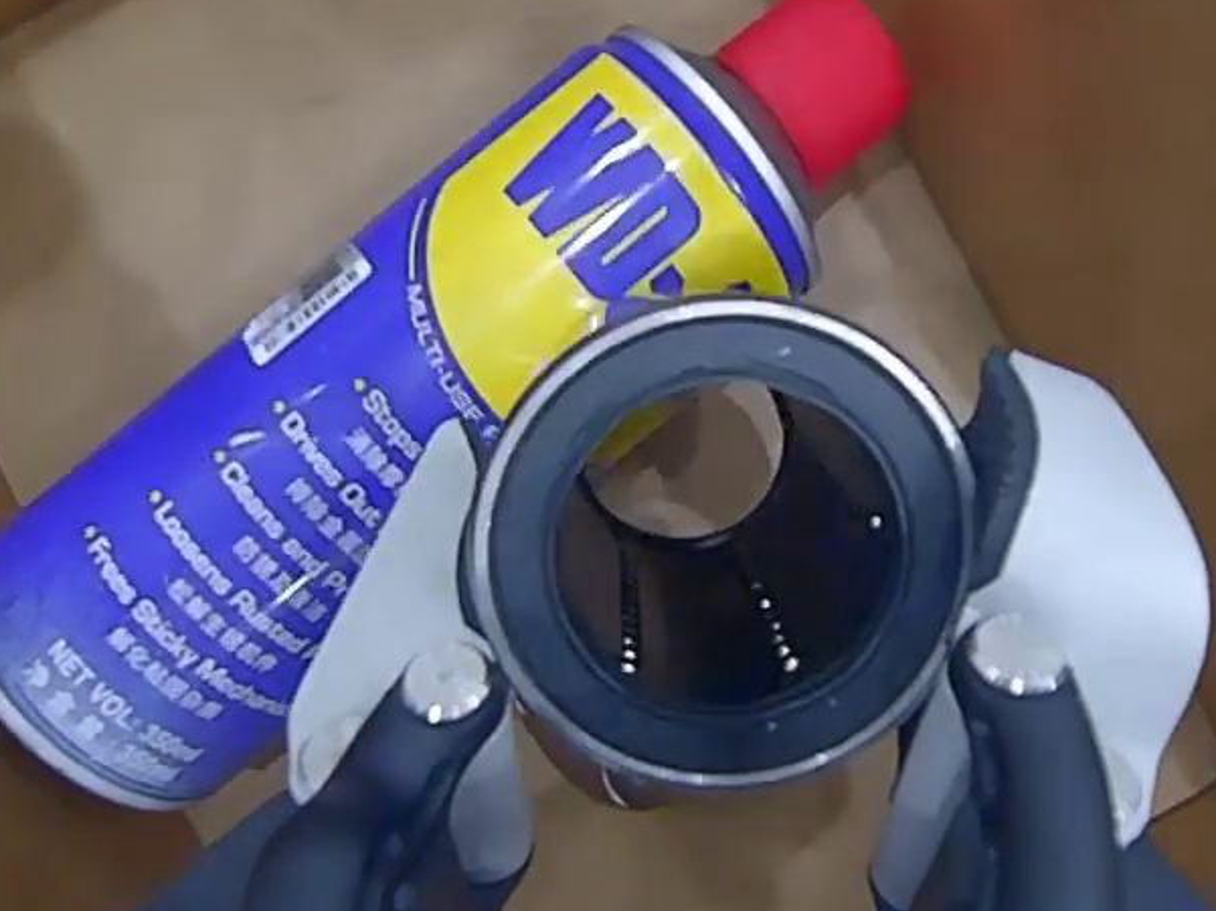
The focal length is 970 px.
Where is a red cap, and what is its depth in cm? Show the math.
Position in the image: (814, 73)
Edges: (773, 8), (877, 146)
Size in the image = √((877 - 773)² + (146 - 8)²) = 173 px
Actual size ≈ 3.3 cm
Depth = focal length · actual size / size in the image = 970 · 3.3 / 173 = 18.5 cm
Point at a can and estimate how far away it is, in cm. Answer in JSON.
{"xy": [377, 393], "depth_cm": 15.6}
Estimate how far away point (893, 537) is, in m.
0.098
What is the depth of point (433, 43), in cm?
22.3
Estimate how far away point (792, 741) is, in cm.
9.5
